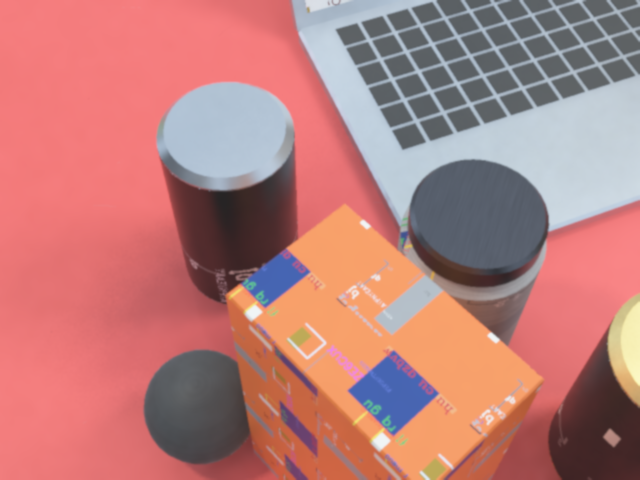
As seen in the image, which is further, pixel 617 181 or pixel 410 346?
pixel 617 181

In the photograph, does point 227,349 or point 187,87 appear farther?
point 187,87

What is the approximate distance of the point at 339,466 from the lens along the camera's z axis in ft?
1.122

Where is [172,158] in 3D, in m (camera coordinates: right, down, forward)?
(-0.068, -0.038, 0.414)

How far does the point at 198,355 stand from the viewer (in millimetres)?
439

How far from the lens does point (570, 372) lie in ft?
1.605

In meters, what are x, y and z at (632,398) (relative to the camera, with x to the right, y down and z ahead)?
(0.124, 0.063, 0.355)

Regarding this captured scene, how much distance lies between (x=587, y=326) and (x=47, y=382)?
30.1 cm

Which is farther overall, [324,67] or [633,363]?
[324,67]

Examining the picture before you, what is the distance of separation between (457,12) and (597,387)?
32.4 centimetres

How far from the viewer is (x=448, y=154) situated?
554 millimetres

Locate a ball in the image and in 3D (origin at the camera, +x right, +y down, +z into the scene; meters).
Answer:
[197, 407], at (-0.058, 0.079, 0.420)

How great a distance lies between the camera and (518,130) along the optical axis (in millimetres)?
564

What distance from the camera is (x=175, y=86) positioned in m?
0.599

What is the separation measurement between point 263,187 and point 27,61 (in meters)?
0.277

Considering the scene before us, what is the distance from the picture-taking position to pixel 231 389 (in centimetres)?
42.9

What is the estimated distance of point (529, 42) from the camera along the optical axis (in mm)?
603

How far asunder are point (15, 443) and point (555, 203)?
1.094 ft
